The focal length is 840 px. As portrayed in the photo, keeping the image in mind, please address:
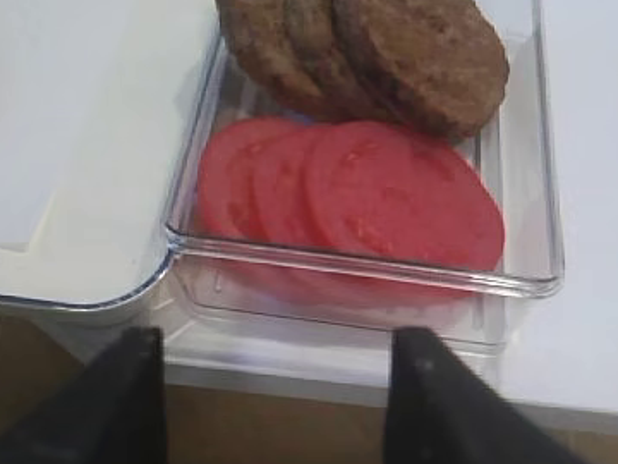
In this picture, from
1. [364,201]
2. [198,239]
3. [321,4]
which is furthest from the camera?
[321,4]

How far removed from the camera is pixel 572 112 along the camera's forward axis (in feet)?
1.273

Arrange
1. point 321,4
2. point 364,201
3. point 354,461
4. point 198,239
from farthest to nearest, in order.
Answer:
point 354,461, point 321,4, point 364,201, point 198,239

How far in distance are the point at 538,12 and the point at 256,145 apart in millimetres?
140

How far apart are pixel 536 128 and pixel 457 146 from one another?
0.037 m

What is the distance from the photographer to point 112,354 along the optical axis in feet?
0.347

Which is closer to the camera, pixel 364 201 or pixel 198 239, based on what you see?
pixel 198 239

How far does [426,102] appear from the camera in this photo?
33.1 centimetres

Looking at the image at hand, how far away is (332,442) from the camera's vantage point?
1.137 m

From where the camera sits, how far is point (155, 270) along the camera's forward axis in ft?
0.955

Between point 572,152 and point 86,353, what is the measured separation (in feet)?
0.733

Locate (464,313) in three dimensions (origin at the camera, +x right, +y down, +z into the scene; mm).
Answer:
(58, 30, 315)

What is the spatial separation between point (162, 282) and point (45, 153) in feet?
0.289

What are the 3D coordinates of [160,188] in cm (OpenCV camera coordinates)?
(-6.2, -1.8, 34.4)

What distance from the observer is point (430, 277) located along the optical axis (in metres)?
0.274

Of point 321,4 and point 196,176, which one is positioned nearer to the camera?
point 196,176

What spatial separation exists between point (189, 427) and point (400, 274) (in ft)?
3.004

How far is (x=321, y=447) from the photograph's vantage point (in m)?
1.133

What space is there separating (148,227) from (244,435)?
2.785 feet

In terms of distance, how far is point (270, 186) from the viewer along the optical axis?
308mm

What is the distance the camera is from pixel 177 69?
38.6cm

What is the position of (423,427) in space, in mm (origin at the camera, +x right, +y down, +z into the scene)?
(13, 23, 100)
